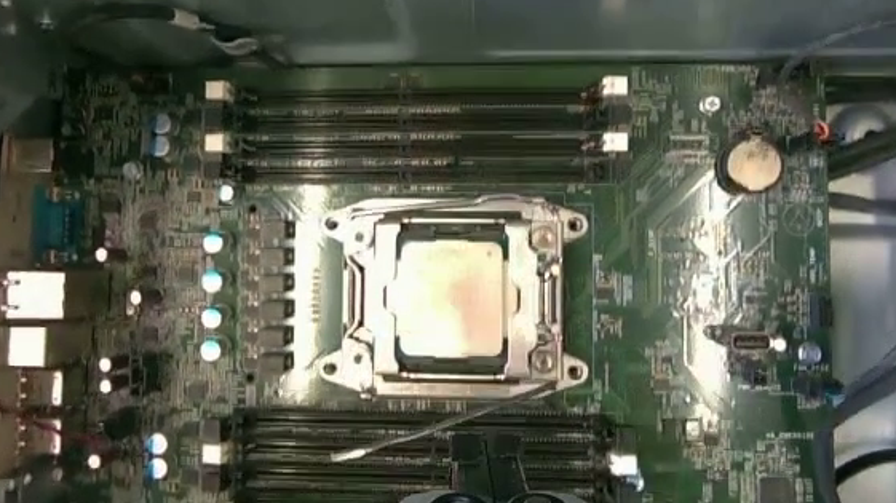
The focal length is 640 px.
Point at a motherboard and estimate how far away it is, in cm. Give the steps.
Position in the image: (347, 259)
Opposite edges: (92, 331), (830, 322)
Span in pixels = √((830 - 92)² + (331 - 322)²) = 738 px
Actual span ≈ 28.3 cm
Distance = focal length · actual span / span in pixels = 640 · 28.3 / 738 = 24.5 cm
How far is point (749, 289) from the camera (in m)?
0.239
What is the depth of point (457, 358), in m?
0.238
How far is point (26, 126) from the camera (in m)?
0.237
